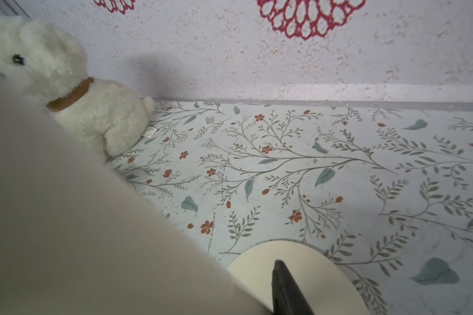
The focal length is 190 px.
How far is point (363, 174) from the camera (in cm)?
22.1
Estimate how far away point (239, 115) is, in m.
0.356
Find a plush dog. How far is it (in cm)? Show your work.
Location: (32, 54)
Edges: (39, 106), (84, 50)
Size in the image = √((84 − 39)² + (106 − 50)²) = 72 px
True size ≈ 10.4 cm
Depth = focal length × true size ÷ size in the image = 190 × 10.4 ÷ 72 = 27.4 cm
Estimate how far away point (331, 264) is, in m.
0.173
